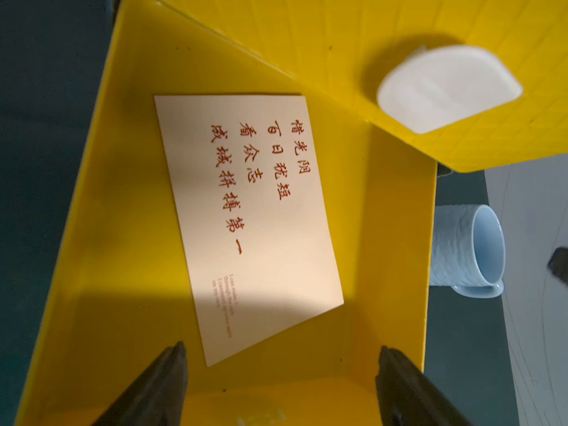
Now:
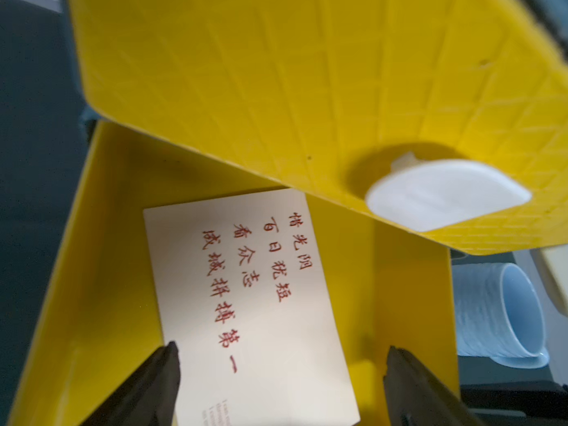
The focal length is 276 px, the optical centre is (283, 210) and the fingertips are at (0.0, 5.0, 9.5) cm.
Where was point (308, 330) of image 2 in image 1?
[304, 228]
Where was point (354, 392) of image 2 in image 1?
[340, 282]
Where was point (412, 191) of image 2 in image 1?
[421, 82]
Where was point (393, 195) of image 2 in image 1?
[403, 86]
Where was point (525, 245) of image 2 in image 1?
[505, 160]
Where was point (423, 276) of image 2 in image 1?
[409, 195]
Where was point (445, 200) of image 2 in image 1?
[448, 94]
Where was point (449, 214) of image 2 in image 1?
[450, 110]
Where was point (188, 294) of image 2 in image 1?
[198, 182]
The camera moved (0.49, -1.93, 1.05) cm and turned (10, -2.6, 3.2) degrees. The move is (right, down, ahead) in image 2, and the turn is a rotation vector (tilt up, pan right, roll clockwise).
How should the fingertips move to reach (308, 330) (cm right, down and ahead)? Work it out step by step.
In image 1: (304, 228)
Lens distortion: small, but non-square pixels can throw off triangulation
Estimated depth ≈ 16.4 cm
Right of the camera ≈ 1.5 cm
Down from the camera ≈ 6.7 cm
Offset = (right, down, depth) − fingertips = (1.5, 6.7, 16.4) − (0.0, 5.0, 9.5) = (1.5, 1.7, 6.9) cm
Is that point where the fingertips would close? no
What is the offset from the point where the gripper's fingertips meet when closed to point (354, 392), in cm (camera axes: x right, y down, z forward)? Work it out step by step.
In image 1: (340, 282)
Lens distortion: small, but non-square pixels can throw off triangulation
Estimated depth ≈ 16.6 cm
Right of the camera ≈ 4.3 cm
Down from the camera ≈ 10.3 cm
Offset = (right, down, depth) − fingertips = (4.3, 10.3, 16.6) − (0.0, 5.0, 9.5) = (4.3, 5.3, 7.1) cm
Is that point where the fingertips would close? no
